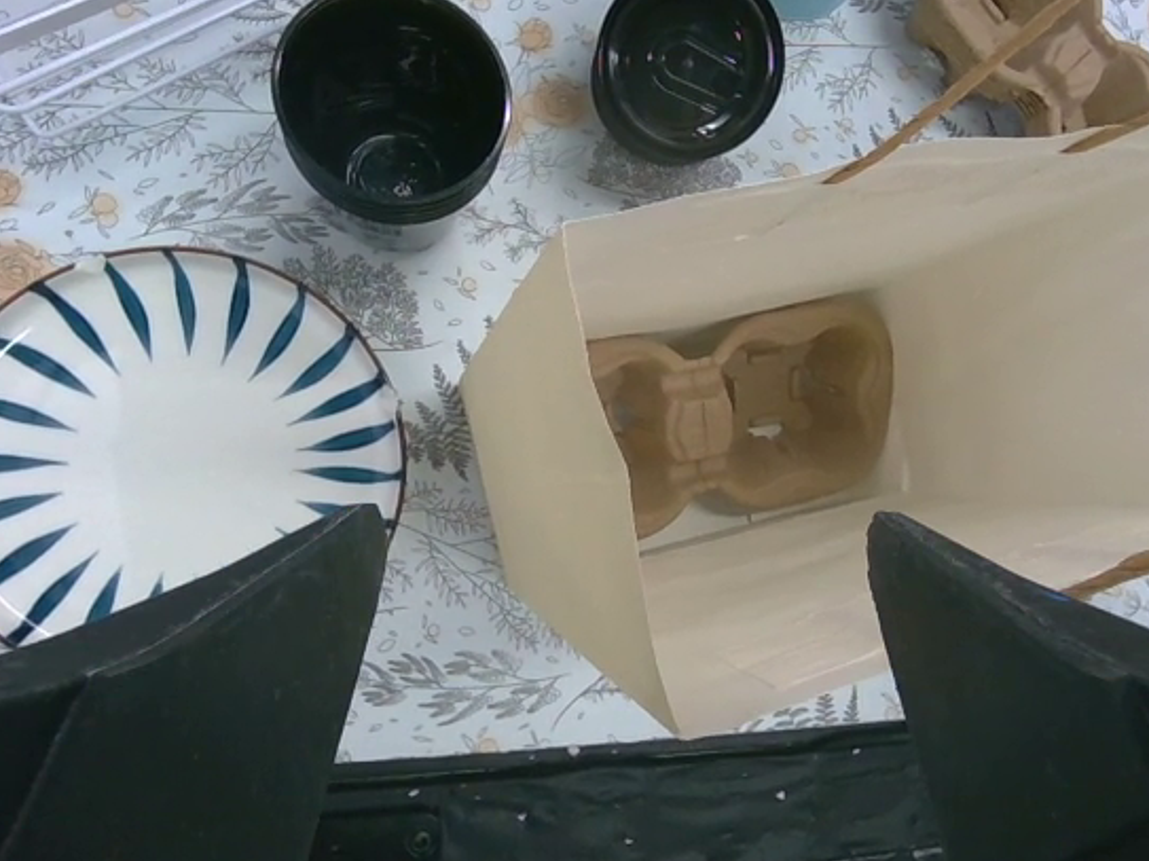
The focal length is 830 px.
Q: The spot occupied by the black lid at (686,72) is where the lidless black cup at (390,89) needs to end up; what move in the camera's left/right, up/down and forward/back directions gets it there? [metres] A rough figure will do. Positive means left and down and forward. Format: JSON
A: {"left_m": -0.13, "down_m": -0.02, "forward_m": 0.04}
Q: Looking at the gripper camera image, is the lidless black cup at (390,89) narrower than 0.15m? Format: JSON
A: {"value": true}
